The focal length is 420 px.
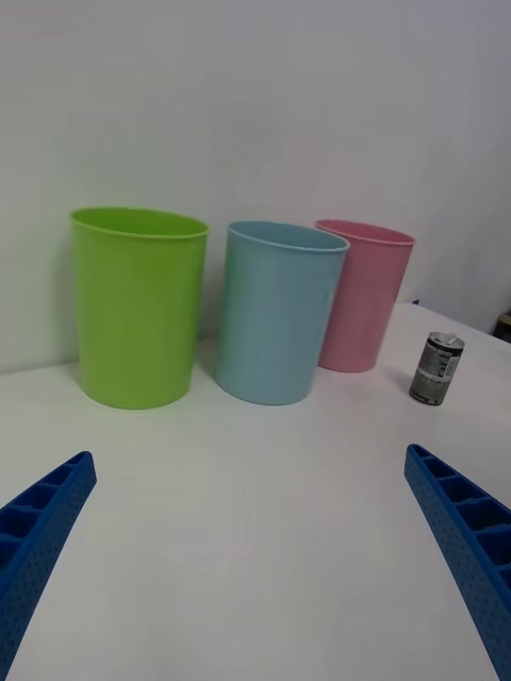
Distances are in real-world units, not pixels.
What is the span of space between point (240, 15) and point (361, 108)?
26.9 cm

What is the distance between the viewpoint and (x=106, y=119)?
479 mm

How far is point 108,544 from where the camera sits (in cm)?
33.8

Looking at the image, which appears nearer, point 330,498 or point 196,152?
point 330,498

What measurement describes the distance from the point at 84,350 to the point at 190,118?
32.1cm

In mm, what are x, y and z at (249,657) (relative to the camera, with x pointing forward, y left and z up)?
(277, 3, -211)

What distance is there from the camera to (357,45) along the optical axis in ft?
2.065

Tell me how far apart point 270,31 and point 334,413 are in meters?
0.510

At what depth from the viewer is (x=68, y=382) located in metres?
0.535

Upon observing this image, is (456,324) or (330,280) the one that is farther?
(456,324)

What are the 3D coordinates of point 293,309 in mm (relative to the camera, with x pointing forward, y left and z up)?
(493, -46, 40)

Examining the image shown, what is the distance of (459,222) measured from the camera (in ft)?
3.393

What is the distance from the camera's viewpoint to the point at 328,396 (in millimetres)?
598

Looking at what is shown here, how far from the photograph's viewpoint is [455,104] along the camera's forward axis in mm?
831

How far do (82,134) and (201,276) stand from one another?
0.210m

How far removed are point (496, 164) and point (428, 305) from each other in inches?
14.74

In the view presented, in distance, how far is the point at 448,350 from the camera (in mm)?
569

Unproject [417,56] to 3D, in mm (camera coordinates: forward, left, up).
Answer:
(712, -282, 492)

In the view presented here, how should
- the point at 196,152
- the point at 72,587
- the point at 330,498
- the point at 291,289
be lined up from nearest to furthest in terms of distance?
the point at 72,587, the point at 330,498, the point at 291,289, the point at 196,152

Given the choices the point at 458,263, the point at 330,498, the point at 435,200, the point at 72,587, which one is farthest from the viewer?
the point at 458,263

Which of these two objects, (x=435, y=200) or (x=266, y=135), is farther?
(x=435, y=200)

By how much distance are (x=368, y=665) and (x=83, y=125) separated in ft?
1.877

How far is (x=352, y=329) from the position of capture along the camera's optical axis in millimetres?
633
